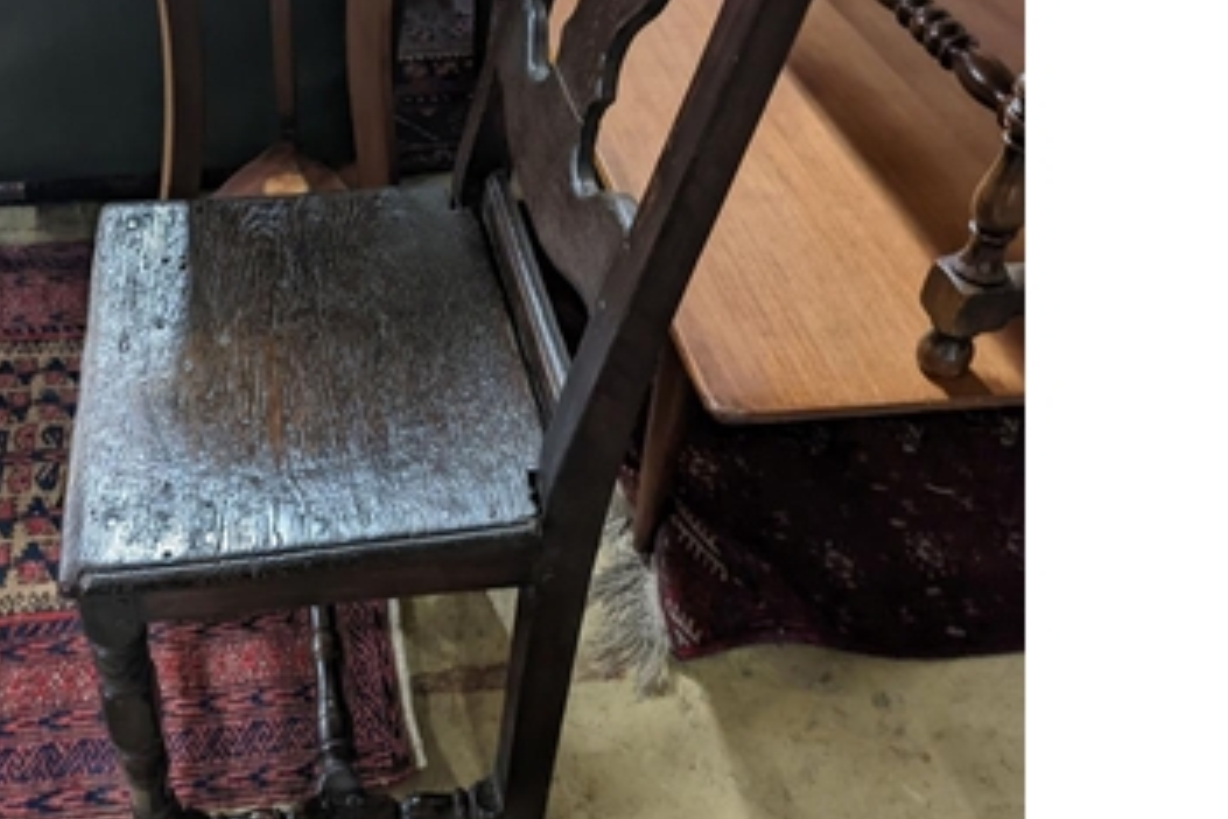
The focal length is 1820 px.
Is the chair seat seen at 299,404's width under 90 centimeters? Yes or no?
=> yes
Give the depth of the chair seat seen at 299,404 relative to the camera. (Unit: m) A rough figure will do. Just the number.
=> 1.57
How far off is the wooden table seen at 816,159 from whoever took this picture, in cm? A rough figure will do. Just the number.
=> 207
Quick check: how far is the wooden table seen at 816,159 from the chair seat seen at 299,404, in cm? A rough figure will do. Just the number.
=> 80
